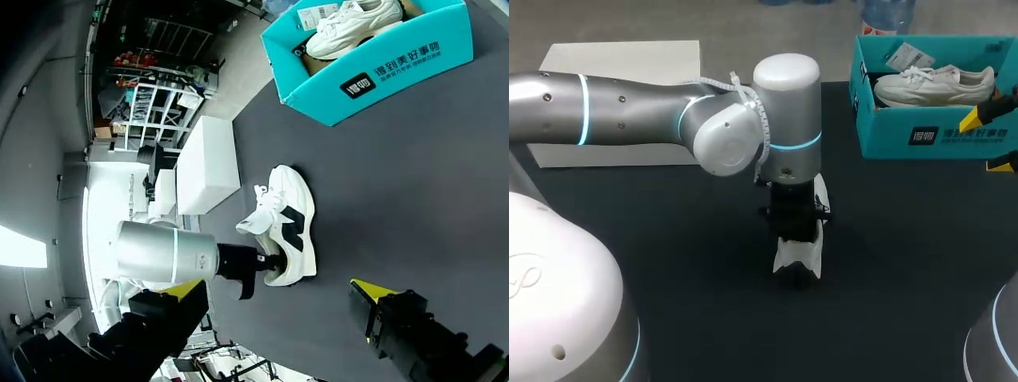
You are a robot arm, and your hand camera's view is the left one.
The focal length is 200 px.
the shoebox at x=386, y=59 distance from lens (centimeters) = 20.9
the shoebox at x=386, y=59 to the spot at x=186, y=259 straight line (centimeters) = 46.1
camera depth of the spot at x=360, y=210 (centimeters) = 35.1
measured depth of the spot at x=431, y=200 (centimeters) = 23.4
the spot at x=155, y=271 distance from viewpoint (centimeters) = 26.8
